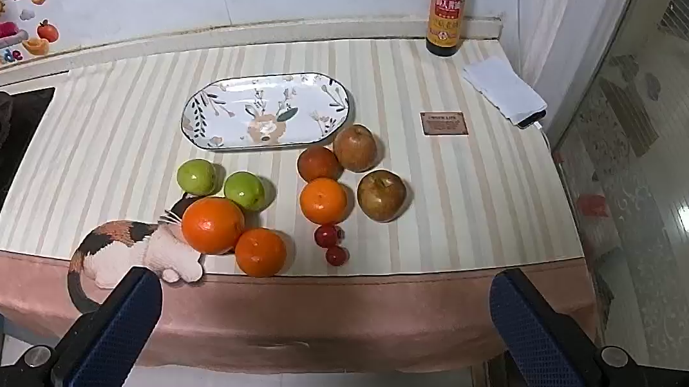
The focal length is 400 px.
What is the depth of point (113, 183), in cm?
59.5
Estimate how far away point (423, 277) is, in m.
0.48
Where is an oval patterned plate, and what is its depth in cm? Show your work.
Position in the image: (268, 111)
Opposite edges: (182, 117), (348, 106)
Span in the image = √((348 - 182)² + (117 - 106)²) = 166 px
True span ≈ 27.6 cm
Depth = focal length × true span / span in the image = 400 × 27.6 / 166 = 66.5 cm
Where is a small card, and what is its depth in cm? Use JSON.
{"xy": [436, 122], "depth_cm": 63.0}
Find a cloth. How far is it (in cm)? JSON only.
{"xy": [493, 75], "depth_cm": 66.8}
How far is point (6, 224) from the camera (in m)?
0.55
